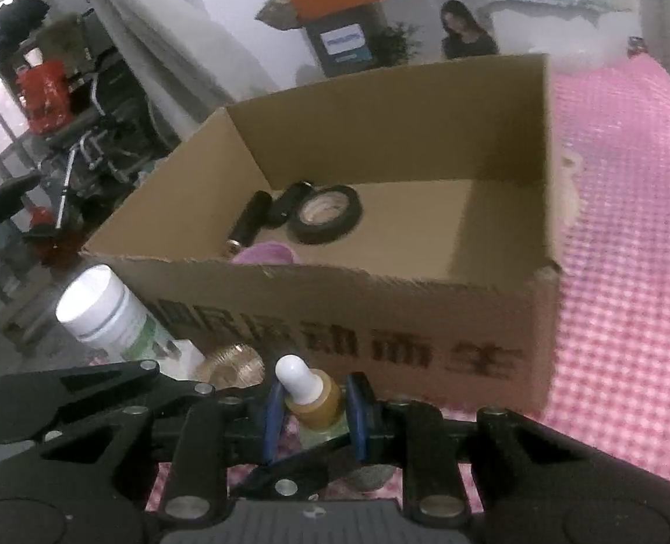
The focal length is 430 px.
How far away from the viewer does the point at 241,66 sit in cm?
119.1

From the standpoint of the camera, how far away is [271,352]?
26.1 cm

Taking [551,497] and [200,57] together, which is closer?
[551,497]

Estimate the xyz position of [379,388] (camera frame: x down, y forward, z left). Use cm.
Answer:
(6.7, 24.5, -2.6)

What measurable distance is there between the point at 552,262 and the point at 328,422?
9.0cm

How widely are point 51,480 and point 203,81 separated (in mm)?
1306

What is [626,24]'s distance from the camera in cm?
109.8

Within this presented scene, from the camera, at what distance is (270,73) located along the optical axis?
1.34 metres

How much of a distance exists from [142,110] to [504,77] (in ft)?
5.19

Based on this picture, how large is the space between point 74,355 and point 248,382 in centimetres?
129.4

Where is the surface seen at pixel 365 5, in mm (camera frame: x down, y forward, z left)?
(-603, 851, -76)

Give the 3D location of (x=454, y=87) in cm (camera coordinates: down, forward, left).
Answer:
(-13.9, 29.9, -9.1)

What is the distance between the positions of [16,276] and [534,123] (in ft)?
7.57

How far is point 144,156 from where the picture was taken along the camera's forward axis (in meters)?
1.58

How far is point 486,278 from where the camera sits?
279 millimetres

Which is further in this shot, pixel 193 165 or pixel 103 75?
pixel 103 75

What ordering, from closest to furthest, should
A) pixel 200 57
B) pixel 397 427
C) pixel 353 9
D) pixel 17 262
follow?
pixel 397 427 < pixel 353 9 < pixel 200 57 < pixel 17 262

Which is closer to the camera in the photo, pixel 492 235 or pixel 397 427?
pixel 397 427

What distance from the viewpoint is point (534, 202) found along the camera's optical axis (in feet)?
1.02

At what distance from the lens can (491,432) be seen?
0.260 ft

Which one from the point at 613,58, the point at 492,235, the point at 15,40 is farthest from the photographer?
the point at 15,40

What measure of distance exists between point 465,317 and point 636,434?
0.12m

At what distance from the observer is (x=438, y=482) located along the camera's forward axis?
64mm
